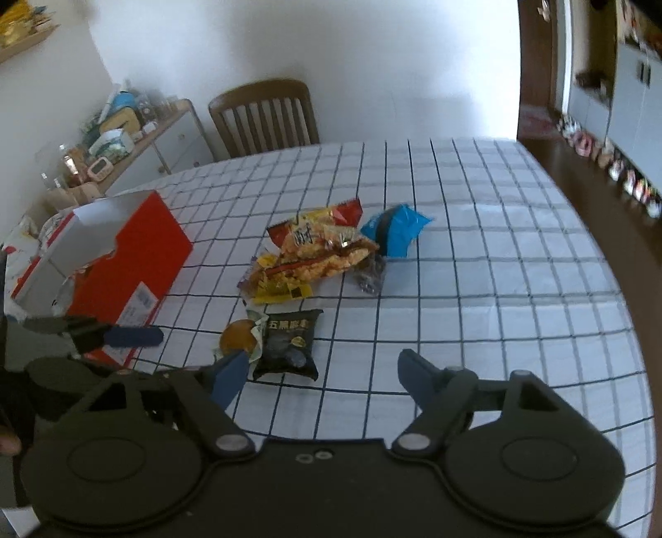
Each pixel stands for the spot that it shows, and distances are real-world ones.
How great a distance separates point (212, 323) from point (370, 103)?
0.987m

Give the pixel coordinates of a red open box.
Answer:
(120, 269)

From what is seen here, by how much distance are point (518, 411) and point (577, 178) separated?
2142 mm

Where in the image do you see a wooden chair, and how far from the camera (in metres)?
(265, 118), 1.020 metres

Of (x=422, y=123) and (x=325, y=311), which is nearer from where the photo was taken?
(x=325, y=311)

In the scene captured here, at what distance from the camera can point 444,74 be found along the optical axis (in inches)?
32.38

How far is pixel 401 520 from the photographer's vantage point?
36mm

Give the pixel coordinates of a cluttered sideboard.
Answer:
[137, 141]

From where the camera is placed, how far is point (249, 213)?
41.9 cm

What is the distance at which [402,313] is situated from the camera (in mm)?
268

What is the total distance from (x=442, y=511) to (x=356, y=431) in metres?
0.191

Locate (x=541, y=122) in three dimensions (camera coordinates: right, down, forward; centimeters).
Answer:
(175.1, -129.1, 177.9)

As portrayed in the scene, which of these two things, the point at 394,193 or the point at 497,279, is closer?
the point at 497,279

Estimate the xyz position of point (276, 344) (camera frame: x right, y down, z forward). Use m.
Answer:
(-0.039, 0.050, 0.245)

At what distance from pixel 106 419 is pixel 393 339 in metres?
0.229

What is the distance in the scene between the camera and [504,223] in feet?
1.003

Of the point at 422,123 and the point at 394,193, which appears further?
the point at 422,123

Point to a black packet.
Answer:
(288, 346)

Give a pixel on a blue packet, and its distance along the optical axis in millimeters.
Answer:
[393,234], 275 millimeters

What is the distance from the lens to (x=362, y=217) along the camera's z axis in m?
0.359

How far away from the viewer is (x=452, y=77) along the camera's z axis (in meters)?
0.824

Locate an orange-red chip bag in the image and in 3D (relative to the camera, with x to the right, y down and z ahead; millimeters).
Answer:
(323, 246), at (-1, -30, 264)

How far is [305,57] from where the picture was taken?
0.848 m
